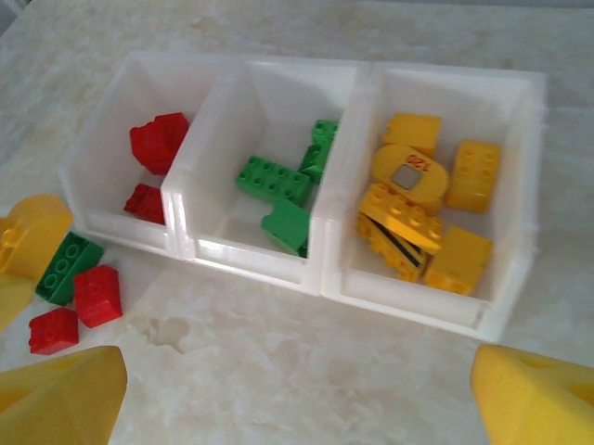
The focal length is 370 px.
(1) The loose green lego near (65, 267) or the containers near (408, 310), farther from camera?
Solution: The farther one is the loose green lego.
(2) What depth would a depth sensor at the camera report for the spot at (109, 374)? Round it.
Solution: I'd estimate 0.09 m.
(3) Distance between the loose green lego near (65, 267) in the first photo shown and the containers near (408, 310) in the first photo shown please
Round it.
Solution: Looks like 0.31 m.
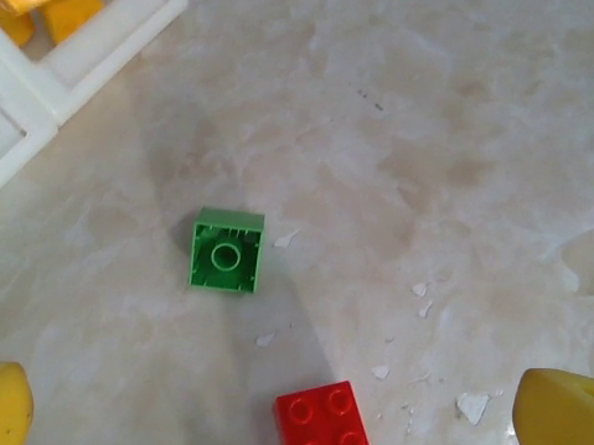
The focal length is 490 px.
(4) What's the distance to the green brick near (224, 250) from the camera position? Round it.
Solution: 0.22 m, roughly.
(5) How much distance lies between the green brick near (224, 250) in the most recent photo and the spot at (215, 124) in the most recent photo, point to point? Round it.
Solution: Around 0.09 m.
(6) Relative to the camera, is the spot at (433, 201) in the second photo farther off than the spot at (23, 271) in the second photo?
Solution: yes
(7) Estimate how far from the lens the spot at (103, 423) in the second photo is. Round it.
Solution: Around 0.20 m.
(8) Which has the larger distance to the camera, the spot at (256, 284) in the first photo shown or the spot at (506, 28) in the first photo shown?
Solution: That's the spot at (506, 28) in the first photo shown.
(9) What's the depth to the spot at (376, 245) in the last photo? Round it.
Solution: Roughly 0.26 m.
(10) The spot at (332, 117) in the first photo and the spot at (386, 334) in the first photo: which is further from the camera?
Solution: The spot at (332, 117) in the first photo is more distant.
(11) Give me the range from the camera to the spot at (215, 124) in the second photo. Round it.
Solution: Somewhere near 0.28 m.
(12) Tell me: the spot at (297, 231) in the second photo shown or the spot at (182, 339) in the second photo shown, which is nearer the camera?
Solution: Closer: the spot at (182, 339) in the second photo shown
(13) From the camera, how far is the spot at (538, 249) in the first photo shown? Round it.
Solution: It's about 0.28 m away.
